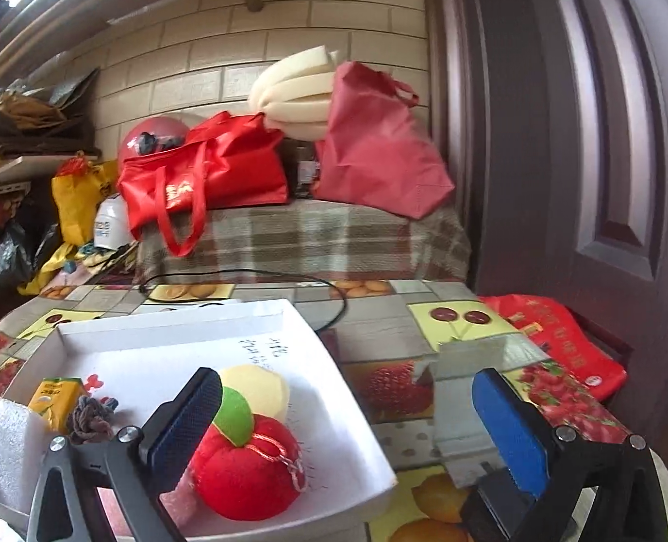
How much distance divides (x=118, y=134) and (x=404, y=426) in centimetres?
117.4

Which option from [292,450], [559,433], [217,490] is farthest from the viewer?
[292,450]

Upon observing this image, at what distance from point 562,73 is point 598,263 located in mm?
423

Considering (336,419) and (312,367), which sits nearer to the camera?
(336,419)

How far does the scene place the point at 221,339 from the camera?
309mm

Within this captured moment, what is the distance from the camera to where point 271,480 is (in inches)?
4.65

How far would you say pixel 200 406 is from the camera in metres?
0.086

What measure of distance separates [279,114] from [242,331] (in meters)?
0.509

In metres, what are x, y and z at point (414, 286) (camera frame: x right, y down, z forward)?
(0.129, 0.025, 0.467)

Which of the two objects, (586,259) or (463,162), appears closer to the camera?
(586,259)

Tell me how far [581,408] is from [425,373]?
155 mm

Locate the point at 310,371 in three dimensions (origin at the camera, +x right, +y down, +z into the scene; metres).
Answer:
(-0.021, 0.087, 0.252)

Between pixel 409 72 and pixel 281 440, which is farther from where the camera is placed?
pixel 409 72

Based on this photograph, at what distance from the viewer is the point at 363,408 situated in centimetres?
22.7

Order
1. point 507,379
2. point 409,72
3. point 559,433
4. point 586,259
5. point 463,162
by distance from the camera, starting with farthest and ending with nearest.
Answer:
point 409,72 → point 463,162 → point 586,259 → point 507,379 → point 559,433

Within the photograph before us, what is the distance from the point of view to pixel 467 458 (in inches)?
6.13

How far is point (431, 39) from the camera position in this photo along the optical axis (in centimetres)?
63.2

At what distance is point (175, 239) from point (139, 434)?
0.578 meters

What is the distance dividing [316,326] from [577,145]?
611mm

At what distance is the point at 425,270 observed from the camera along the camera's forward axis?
55.6cm

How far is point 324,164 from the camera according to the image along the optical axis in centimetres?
57.8

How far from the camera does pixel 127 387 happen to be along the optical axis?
0.709ft

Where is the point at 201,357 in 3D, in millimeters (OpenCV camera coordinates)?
(-136, 86, 276)
